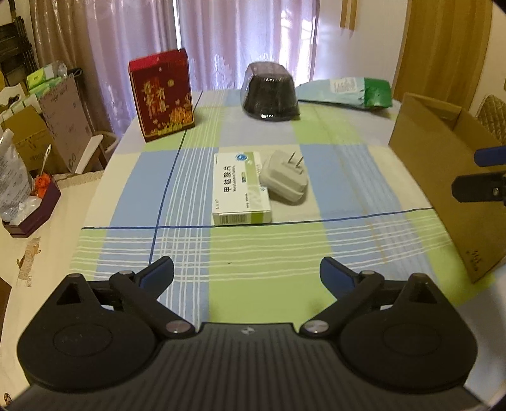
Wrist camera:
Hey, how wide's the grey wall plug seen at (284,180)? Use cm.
6.2 cm
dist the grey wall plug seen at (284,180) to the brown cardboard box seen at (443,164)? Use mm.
266 mm
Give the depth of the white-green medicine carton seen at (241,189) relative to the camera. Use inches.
11.9 in
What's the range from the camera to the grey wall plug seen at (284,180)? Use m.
0.297 m
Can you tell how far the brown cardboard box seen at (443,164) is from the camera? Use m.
0.276 m
